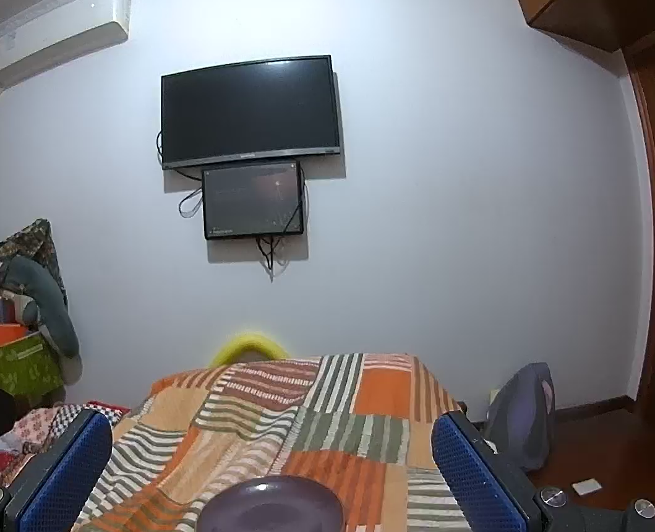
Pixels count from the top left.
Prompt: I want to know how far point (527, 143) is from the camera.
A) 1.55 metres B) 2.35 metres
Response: A

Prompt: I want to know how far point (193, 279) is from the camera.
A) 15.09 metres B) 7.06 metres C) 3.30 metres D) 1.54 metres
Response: D

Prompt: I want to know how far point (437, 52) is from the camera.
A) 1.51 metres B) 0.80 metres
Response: A

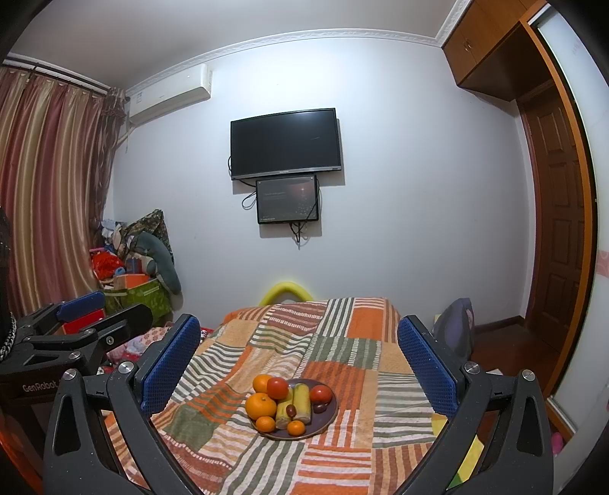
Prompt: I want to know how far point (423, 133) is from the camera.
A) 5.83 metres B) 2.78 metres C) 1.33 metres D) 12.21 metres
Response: C

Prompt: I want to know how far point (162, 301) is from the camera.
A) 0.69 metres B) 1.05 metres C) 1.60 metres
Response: C

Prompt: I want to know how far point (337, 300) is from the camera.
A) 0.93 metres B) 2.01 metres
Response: A

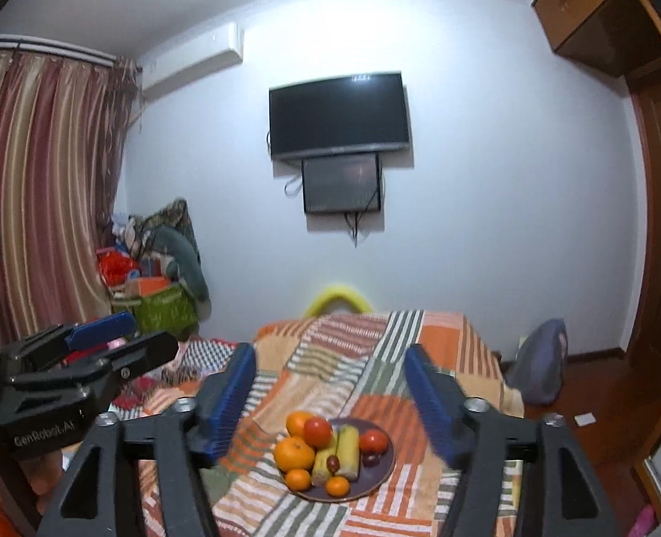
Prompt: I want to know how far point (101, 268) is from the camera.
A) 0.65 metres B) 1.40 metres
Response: B

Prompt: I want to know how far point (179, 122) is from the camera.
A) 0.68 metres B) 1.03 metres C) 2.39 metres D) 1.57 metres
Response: D

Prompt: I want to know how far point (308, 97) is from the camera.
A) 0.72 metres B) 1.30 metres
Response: B

